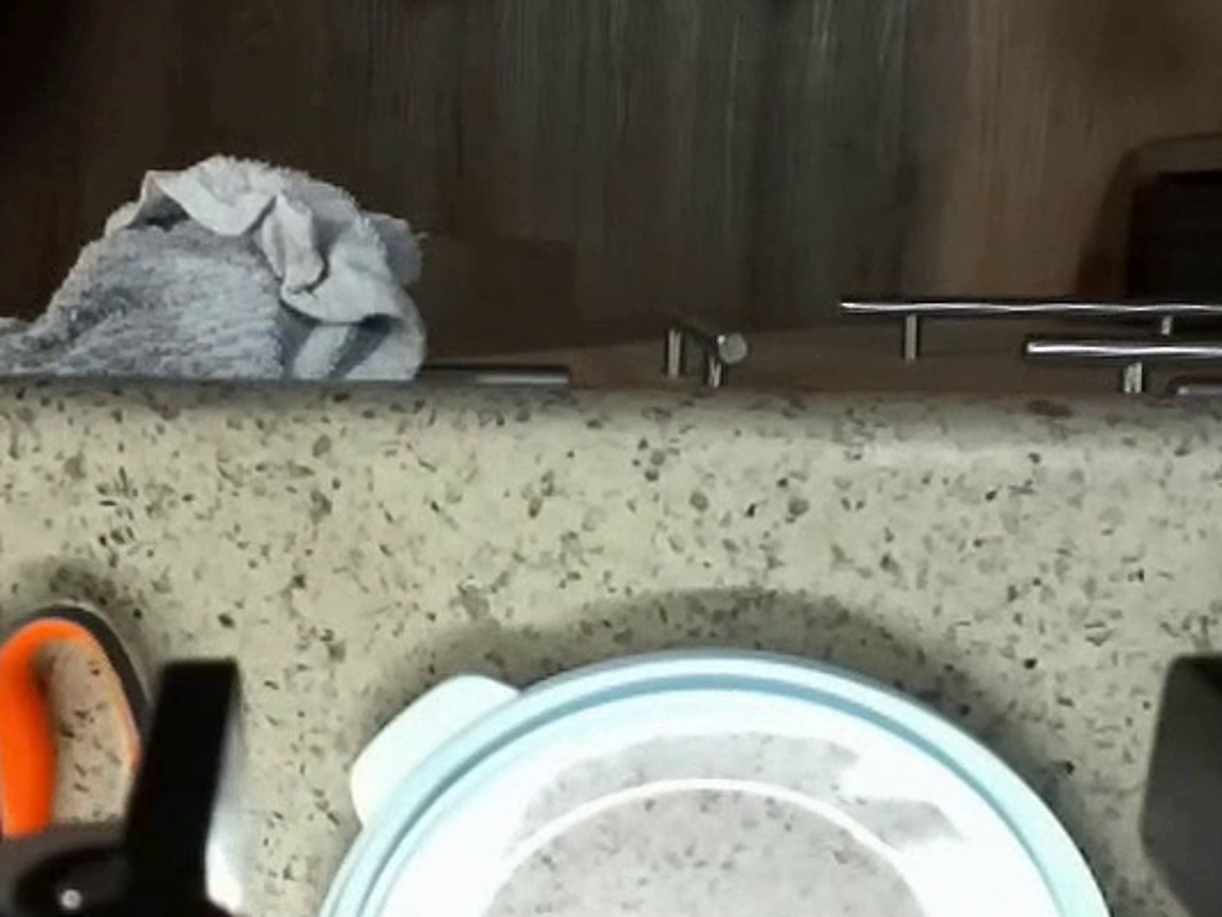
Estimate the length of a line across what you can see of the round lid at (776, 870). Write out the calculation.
Real size ≈ 16.8 cm
Opposite edges: (331, 897), (1074, 853)
Apparent size = sqrt((1074 - 331)^2 + (897 - 853)^2) = 744 px
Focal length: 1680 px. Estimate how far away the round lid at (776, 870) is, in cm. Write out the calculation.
Distance from the camera = focal length * real size / apparent size = 1680 * 16.8 / 744 = 37.9 cm
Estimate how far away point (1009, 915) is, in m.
0.384
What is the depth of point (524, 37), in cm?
117.3
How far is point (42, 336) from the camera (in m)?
0.448
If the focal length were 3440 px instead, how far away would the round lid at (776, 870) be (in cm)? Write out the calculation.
Distance from the camera = focal length * real size / apparent size = 3440 * 16.8 / 744 = 77.7 cm
